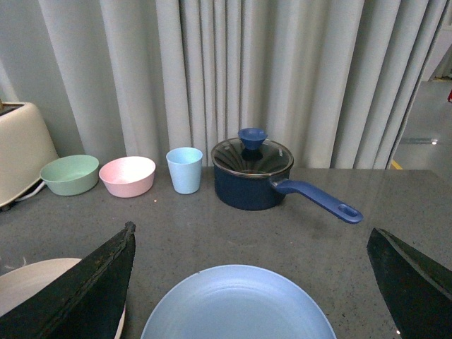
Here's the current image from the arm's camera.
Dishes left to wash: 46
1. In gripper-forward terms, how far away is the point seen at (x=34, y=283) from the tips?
18.1cm
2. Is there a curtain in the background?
Yes, there is a curtain in the background.
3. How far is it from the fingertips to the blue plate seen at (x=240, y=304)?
31.6cm
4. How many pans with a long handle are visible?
There is one pan with a long handle.
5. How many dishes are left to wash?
46 dishes
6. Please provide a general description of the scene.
The photo shows a grey tabletop set with kitchenware, including plates, bowls, a cup and a lidded pan, with part of a cream-coloured object at the left edge. A pale curtain hangs behind the table. Dark gripper fingers extend into view from both sides.
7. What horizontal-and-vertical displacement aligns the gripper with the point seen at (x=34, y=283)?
Left: 27.4cm, down: 25.7cm
